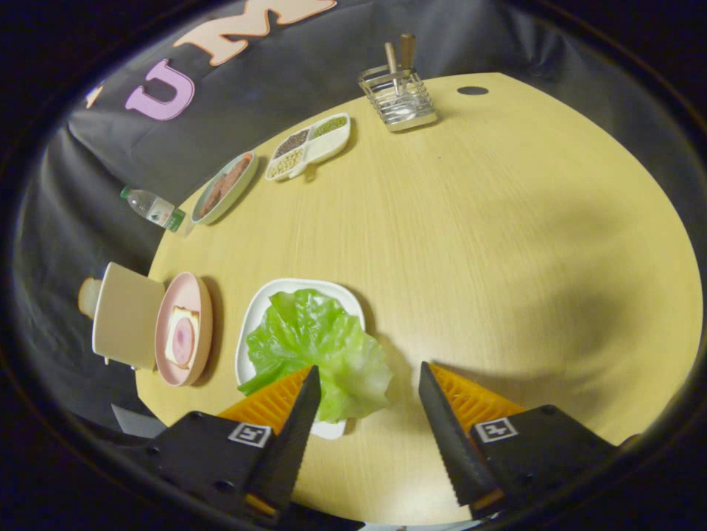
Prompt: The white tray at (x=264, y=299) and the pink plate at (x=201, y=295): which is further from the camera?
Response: the pink plate

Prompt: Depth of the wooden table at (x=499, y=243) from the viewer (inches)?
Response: 6.6 inches

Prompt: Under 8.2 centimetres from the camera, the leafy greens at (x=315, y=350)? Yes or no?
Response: no

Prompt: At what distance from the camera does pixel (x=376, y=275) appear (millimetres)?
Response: 206 millimetres

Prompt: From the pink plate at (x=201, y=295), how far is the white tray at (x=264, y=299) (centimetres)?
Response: 12.1 centimetres

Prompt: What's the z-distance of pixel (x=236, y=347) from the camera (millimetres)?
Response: 247 millimetres

